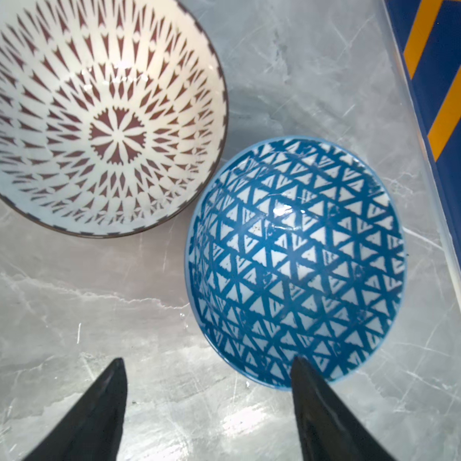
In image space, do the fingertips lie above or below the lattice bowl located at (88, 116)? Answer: below
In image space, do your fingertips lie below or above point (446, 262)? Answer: below
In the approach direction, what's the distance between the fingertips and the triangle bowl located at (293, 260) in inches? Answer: 3.3 inches
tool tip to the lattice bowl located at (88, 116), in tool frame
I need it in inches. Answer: 2.8 inches left; 2.8 inches up; 4.1 inches forward
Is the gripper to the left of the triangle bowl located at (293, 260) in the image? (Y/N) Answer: Y
